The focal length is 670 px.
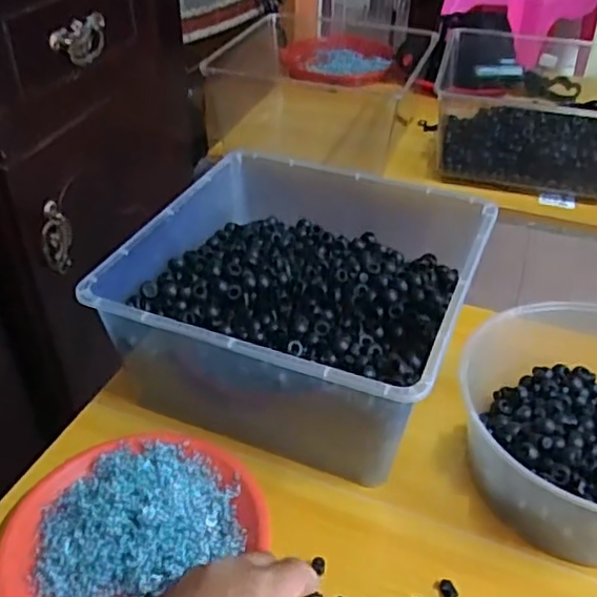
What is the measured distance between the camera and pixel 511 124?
98.3cm

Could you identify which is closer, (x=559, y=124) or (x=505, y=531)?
(x=505, y=531)

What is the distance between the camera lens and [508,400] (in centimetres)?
61.3

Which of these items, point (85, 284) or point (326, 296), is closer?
point (85, 284)

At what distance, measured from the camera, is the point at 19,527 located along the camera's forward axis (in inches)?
20.34

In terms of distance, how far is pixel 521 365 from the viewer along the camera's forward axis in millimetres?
641

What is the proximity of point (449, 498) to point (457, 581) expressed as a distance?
7.5 cm

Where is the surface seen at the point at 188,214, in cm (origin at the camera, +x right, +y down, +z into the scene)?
(-11.1, -8.5, 68.1)

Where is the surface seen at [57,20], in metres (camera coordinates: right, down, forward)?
(-0.237, -0.273, 0.661)

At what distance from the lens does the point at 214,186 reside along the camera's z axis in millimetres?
714

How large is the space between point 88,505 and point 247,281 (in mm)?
245

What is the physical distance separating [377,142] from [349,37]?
149.7 cm

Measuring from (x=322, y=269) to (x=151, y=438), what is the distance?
0.756 feet

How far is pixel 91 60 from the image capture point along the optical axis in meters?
0.718

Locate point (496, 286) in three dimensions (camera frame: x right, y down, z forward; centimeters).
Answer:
(46.4, -2.8, 157.9)

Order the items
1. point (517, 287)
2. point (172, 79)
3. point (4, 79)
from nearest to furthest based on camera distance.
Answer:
point (4, 79)
point (172, 79)
point (517, 287)

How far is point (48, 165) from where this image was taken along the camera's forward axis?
2.305ft

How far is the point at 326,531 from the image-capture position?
531mm

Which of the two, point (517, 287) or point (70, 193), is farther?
point (517, 287)

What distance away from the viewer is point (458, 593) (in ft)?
1.633

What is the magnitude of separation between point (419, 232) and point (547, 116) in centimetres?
39.5

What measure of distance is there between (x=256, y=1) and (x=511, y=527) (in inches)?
48.48

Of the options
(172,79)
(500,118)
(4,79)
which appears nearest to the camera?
(4,79)
